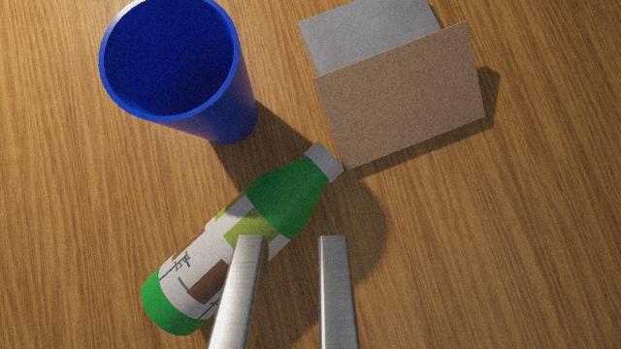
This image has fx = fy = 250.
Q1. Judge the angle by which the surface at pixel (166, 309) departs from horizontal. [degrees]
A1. Roughly 6°

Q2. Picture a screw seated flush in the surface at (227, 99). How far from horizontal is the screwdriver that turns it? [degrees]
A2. Roughly 7°

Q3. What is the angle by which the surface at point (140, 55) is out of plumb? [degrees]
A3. Roughly 7°

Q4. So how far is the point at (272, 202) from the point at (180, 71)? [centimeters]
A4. Roughly 11.9cm

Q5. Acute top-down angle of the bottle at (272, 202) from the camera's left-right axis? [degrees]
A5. Roughly 43°

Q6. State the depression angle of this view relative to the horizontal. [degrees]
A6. Roughly 83°

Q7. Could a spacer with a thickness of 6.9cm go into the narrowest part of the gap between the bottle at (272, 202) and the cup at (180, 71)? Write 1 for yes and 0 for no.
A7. 0

